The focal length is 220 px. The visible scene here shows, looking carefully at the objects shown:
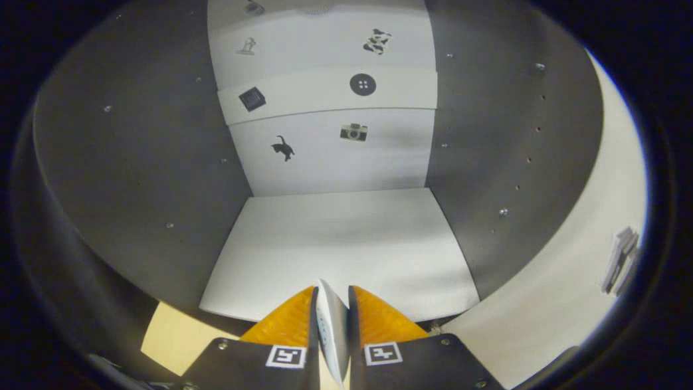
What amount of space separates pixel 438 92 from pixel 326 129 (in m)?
0.191

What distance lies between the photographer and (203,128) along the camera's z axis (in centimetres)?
24.8

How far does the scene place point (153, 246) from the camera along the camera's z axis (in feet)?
0.492

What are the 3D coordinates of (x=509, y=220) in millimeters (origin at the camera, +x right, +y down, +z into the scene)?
(152, 25, 161)

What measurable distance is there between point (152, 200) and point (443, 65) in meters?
0.411

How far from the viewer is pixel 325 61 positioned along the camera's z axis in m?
0.259

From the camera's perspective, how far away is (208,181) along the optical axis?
0.264 m

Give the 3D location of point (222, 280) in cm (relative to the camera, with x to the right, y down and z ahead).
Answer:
(-15.9, 12.6, 22.9)

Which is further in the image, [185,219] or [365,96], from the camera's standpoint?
[365,96]

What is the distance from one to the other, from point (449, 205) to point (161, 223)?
0.371 metres

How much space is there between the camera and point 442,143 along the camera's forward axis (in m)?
0.303

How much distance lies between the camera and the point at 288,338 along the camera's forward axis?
0.241 ft

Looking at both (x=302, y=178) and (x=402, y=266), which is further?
(x=302, y=178)

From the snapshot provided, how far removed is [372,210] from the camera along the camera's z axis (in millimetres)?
332

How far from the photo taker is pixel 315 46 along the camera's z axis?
241mm

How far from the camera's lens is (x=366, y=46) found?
9.61 inches

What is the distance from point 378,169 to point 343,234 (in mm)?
151

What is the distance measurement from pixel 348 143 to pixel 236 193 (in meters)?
0.213

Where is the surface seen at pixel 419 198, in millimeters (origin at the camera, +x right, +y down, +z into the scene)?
(121, 5, 346)

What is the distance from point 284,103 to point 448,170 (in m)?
0.270

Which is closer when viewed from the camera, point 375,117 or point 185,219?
point 185,219

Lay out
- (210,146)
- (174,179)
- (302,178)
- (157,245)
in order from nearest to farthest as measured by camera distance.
(157,245)
(174,179)
(210,146)
(302,178)

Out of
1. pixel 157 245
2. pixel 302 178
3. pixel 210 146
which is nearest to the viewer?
pixel 157 245
